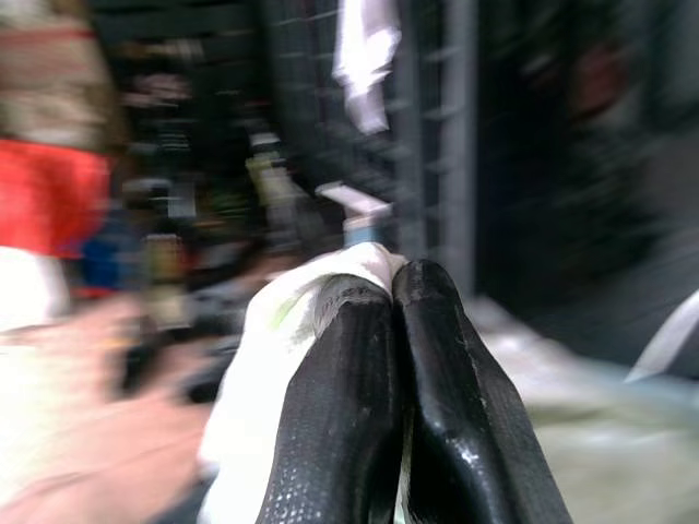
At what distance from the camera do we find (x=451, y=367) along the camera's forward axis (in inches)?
2.49

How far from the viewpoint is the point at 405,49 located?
3.281 feet

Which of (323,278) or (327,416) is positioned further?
(323,278)

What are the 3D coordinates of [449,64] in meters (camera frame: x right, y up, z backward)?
(0.212, 0.395, -0.931)

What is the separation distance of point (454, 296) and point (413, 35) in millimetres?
1021

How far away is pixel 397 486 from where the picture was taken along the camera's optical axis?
62 millimetres

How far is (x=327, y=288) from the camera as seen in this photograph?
96 millimetres

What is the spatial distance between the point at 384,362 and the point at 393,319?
0.053 ft

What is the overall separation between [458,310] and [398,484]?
0.096 feet

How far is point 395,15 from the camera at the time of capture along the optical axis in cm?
98.1

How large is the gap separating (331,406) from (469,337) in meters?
0.024

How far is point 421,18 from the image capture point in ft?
3.105

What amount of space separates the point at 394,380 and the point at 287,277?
1.90 inches

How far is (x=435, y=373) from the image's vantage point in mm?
63

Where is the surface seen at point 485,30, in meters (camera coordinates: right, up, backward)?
(0.272, 0.443, -0.882)

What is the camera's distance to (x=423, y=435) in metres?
0.061

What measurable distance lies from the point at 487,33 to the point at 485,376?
97.4 centimetres

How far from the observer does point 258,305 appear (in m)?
0.110

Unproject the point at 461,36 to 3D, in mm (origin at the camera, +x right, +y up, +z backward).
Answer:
(228, 437, -896)
